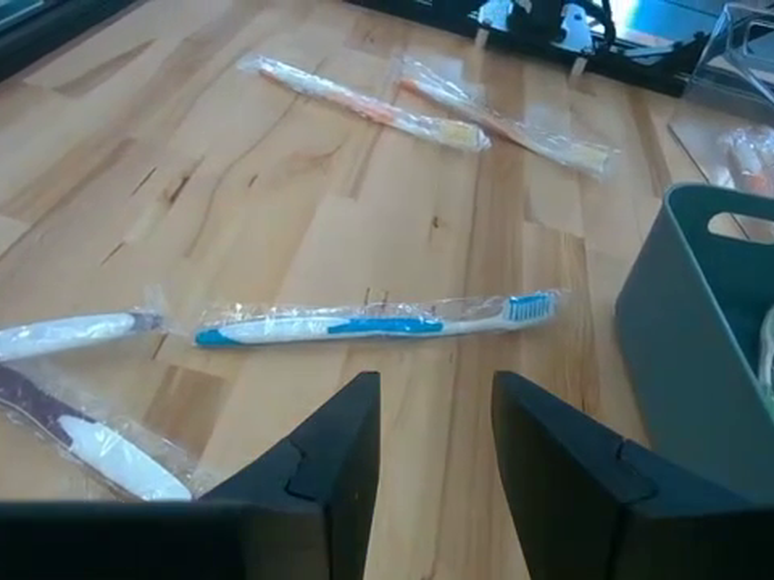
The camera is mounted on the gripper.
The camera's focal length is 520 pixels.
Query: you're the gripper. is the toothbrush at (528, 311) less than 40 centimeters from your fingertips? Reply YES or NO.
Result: YES
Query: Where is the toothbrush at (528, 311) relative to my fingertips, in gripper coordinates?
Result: 6.0 centimeters to the right, 4.9 centimeters down, 16.4 centimeters forward
